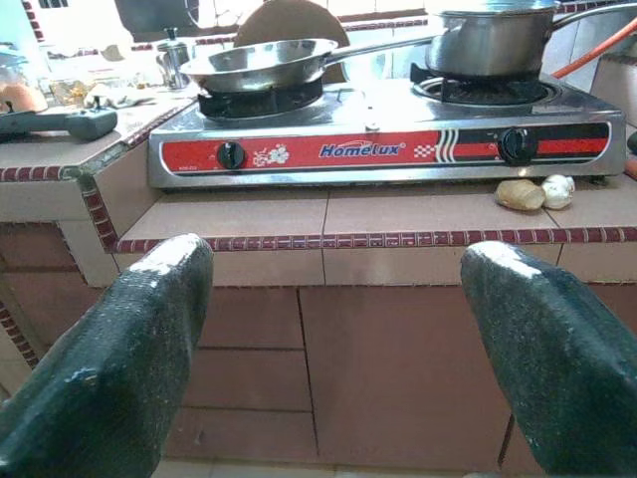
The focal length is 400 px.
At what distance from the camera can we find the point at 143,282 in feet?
0.234

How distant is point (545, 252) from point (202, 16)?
0.946 metres

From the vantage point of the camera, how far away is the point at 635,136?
25.69 inches

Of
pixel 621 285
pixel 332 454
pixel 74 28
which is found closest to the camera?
pixel 621 285

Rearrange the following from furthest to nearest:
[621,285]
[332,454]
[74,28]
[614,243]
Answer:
[74,28], [332,454], [621,285], [614,243]

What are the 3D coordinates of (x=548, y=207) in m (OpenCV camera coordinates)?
(0.296, -0.034, 0.514)

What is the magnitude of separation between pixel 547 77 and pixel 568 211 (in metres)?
0.370

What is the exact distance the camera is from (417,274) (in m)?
0.513

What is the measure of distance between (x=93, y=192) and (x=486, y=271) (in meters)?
0.528

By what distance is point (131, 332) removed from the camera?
0.203 feet

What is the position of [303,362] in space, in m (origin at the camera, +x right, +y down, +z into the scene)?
(-0.028, 0.226, 0.703)

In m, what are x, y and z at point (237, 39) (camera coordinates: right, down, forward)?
(-0.185, -0.441, 0.908)

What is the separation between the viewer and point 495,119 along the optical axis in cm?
55.8

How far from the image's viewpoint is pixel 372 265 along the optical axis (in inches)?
20.06

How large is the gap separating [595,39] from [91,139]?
39.30 inches

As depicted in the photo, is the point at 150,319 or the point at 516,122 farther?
the point at 516,122

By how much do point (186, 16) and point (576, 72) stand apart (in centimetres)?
92.7

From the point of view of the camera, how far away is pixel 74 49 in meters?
0.896

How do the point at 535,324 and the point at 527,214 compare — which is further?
the point at 527,214

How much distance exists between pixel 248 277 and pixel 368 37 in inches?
25.47

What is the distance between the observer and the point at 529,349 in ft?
0.241

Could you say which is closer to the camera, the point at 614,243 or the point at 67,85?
the point at 614,243

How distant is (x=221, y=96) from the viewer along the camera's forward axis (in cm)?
66.7
